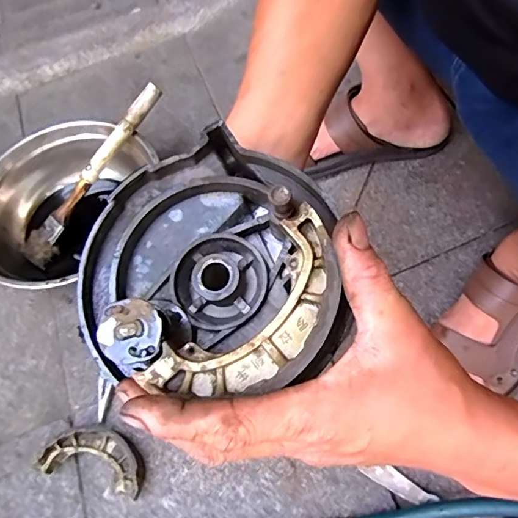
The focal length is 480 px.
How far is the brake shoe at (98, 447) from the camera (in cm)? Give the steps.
Edge pixels: (41, 451), (143, 481)
Physical size parallel to the image plane ≈ 11.3 cm
Size in the image = √((143 - 41)² + (481 - 451)²) = 106 px
Distance = focal length × physical size / size in the image = 480 × 11.3 / 106 = 51.2 cm
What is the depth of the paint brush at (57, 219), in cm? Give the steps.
Edge pixels: (150, 81), (31, 263)
Physical size parallel to the image plane ≈ 28.5 cm
Size in the image = √((150 - 31)² + (263 - 81)²) = 217 px
Distance = focal length × physical size / size in the image = 480 × 28.5 / 217 = 63.0 cm
